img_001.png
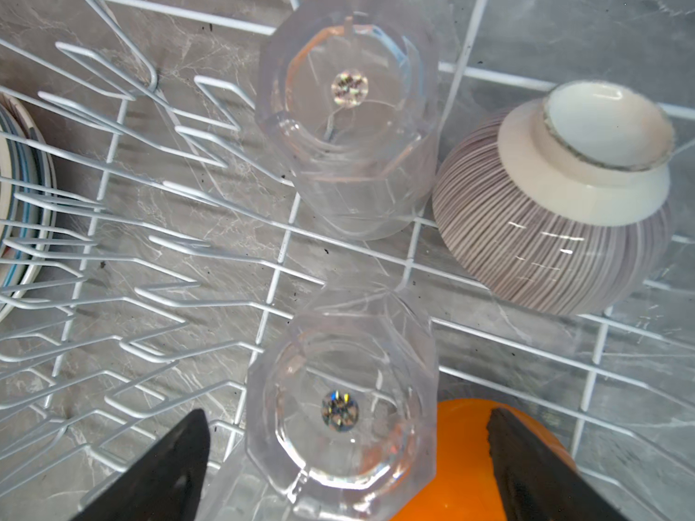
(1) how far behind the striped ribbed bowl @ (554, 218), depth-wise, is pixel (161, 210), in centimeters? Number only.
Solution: 11.7
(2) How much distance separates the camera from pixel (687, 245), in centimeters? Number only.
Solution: 18.8
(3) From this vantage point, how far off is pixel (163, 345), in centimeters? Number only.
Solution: 24.4
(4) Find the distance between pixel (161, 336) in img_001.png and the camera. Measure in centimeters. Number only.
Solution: 24.4
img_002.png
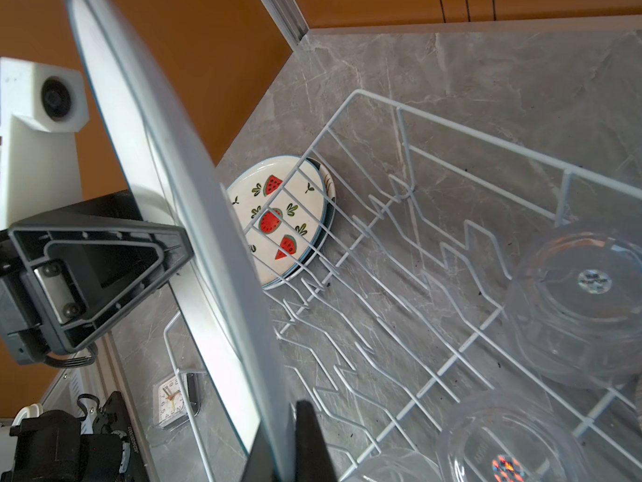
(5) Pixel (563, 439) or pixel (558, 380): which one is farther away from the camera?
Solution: pixel (558, 380)
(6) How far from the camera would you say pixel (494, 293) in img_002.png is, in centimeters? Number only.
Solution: 31.0
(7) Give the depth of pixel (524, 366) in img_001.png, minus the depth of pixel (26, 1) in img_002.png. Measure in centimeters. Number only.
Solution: -20.4
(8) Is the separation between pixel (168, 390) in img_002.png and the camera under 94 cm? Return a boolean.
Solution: True
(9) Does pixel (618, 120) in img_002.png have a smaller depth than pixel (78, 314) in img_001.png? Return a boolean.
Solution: False
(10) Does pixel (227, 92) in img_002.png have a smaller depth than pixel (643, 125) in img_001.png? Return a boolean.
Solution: False
